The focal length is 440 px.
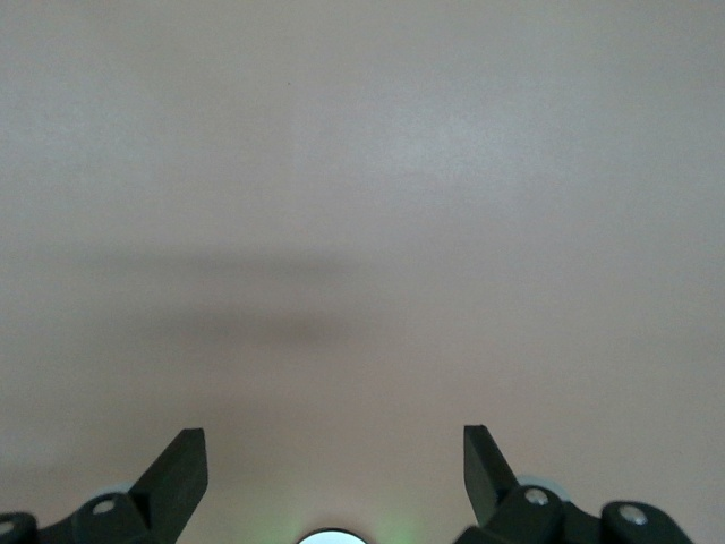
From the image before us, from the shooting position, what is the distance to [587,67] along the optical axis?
55.5 cm

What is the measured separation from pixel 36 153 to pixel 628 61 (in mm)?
788

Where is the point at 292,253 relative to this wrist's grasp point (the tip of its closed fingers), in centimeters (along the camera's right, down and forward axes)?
(-9.0, -8.8, 44.6)

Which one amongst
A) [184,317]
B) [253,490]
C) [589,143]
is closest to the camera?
[589,143]

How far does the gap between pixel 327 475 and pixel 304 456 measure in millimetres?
48

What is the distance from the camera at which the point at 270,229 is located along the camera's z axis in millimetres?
603

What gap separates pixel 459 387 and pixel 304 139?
0.41 m

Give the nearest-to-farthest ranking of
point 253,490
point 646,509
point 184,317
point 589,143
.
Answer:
point 646,509 → point 589,143 → point 184,317 → point 253,490

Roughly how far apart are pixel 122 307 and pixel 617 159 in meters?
0.71

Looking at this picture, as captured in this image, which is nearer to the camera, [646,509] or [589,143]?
[646,509]

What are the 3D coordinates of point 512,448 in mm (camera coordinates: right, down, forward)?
(222, 263, 658)

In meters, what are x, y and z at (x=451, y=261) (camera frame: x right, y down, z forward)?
(0.119, -0.017, 0.607)

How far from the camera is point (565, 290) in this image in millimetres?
610

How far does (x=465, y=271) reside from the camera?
60.9 cm

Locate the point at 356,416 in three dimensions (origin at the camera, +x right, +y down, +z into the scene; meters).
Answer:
(-0.014, 0.213, 0.654)

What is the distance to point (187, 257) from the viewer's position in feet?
2.01

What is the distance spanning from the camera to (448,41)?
55.2cm

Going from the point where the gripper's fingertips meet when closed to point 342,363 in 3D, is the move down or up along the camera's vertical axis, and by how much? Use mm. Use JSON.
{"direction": "down", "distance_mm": 70}

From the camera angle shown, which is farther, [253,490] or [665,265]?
[253,490]

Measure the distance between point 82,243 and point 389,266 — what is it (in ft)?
1.42

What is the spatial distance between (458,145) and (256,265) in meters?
0.32

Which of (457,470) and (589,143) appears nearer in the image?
(589,143)

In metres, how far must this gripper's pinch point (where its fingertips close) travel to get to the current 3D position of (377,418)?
0.52

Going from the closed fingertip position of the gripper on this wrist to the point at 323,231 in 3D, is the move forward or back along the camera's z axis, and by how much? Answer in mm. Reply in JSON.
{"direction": "forward", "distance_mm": 438}

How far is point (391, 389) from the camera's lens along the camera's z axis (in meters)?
0.65

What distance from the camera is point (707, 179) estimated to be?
578 millimetres

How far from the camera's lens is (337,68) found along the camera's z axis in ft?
1.84
